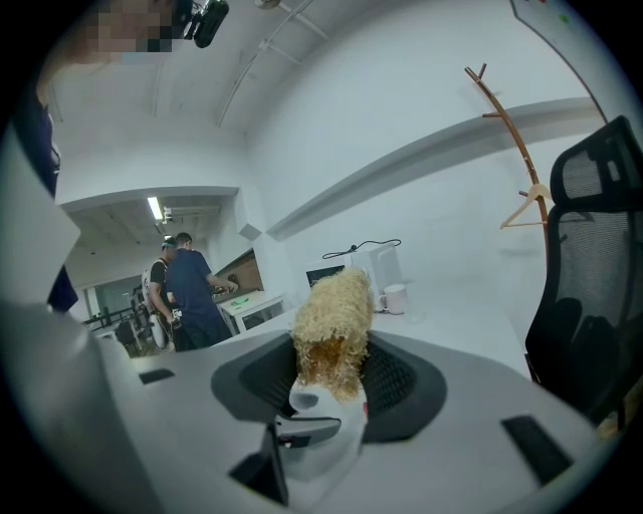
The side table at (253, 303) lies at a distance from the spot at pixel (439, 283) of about 1487 millimeters.
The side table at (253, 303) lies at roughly 1351 millimeters from the camera.
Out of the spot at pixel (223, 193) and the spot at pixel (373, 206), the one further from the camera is the spot at pixel (223, 193).
